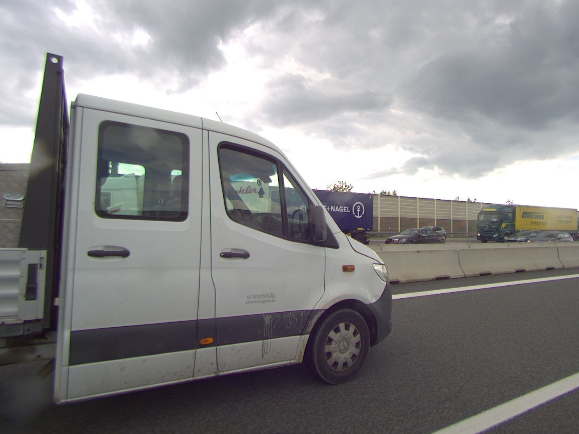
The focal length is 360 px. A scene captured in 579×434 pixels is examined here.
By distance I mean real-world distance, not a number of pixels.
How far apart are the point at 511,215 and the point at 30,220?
4321 centimetres

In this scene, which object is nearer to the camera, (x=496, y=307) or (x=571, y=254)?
(x=496, y=307)

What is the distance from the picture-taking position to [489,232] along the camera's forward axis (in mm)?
36998

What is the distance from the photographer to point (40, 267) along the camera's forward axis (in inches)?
84.9

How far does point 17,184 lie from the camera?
2.13 m

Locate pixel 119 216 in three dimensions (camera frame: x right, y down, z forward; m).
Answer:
(-1.13, 0.00, 2.37)

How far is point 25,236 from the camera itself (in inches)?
84.3

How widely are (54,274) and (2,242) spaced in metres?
0.32

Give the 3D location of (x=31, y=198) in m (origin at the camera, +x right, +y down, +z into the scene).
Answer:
(-1.59, -0.11, 2.19)

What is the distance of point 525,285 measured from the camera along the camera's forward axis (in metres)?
8.73

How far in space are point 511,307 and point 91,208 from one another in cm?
689

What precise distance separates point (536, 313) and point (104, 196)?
22.3ft

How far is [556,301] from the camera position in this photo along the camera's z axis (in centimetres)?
702

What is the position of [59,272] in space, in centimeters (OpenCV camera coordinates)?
(-143, 33, 221)

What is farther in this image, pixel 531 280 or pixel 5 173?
pixel 531 280

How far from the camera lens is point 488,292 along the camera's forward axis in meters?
7.92

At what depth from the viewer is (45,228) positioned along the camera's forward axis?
2.19 meters

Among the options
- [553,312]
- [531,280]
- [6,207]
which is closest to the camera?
[6,207]

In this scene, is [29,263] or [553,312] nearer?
[29,263]

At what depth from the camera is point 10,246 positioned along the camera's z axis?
2078 millimetres

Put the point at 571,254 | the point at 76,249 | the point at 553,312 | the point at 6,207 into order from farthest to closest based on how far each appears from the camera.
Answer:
the point at 571,254 > the point at 553,312 > the point at 76,249 > the point at 6,207

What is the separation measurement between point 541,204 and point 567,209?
605 cm

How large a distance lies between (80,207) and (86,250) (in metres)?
0.27
